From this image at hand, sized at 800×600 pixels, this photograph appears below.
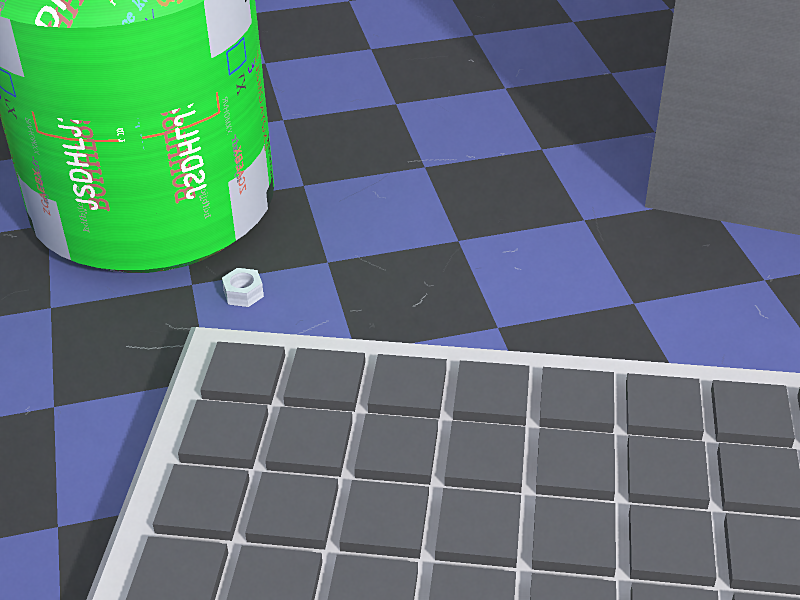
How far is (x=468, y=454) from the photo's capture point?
251 mm

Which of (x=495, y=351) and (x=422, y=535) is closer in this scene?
(x=422, y=535)

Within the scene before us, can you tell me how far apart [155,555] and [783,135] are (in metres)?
0.195

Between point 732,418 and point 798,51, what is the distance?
0.333 feet

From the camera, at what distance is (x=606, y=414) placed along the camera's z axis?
0.259 m

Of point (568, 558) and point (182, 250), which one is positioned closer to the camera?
point (568, 558)

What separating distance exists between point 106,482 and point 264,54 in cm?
19.4

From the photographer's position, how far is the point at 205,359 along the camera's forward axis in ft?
0.914

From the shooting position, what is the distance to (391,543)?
0.234 meters

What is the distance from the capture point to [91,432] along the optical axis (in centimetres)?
28.1

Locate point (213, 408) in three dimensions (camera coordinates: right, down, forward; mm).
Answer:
(-41, 24, 262)

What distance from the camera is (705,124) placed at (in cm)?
32.1

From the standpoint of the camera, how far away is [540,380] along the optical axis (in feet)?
0.891

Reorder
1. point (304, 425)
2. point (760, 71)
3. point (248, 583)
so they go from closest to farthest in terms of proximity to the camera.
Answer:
point (248, 583) → point (304, 425) → point (760, 71)

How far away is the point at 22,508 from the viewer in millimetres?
264

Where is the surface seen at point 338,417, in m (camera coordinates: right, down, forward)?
(-0.013, 0.026, 0.260)
